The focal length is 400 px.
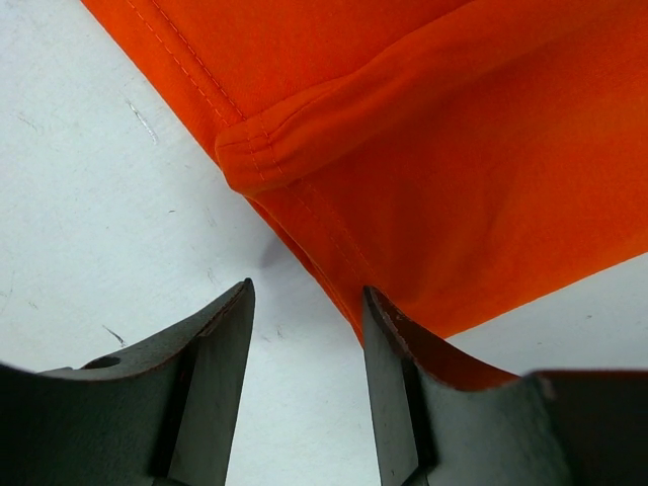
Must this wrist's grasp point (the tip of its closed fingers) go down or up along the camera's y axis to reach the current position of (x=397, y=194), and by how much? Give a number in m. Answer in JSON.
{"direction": "up", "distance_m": 0.035}

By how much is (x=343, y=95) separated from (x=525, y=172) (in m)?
0.067

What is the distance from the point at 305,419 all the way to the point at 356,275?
0.322ft

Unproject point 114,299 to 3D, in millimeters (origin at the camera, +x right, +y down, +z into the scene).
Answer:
(-93, 24, 177)

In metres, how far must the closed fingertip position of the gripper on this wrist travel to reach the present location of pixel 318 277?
0.011

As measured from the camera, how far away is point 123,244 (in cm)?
16.3

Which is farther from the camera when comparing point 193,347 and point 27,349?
point 27,349

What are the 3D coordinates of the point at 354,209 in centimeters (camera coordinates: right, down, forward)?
(1.1, -1.3, 13.9)

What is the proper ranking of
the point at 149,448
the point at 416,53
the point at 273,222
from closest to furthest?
1. the point at 149,448
2. the point at 416,53
3. the point at 273,222

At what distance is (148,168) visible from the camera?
0.481ft

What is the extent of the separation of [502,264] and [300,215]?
0.252 ft

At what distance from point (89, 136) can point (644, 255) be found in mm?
210

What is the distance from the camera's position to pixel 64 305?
181 mm

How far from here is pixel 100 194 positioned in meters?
0.153

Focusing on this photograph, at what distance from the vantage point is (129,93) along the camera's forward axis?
13.4 cm

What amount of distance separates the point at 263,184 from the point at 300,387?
112mm

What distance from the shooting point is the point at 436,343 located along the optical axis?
91 mm

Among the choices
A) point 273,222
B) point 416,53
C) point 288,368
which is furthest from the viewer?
point 288,368

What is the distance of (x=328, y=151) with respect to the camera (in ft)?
0.392

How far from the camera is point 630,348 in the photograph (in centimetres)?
16.7

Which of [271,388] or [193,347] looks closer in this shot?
[193,347]

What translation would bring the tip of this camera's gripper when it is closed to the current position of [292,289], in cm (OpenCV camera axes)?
(-0.7, 0.1, 1.7)

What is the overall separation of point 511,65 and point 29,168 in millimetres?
173

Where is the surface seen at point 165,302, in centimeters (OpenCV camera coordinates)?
(-7.0, 2.5, 17.6)

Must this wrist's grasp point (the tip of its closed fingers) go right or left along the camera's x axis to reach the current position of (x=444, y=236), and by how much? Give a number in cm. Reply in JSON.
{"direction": "right", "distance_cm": 4.9}

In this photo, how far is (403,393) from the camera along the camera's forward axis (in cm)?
7.3

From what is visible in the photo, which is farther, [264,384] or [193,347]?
[264,384]
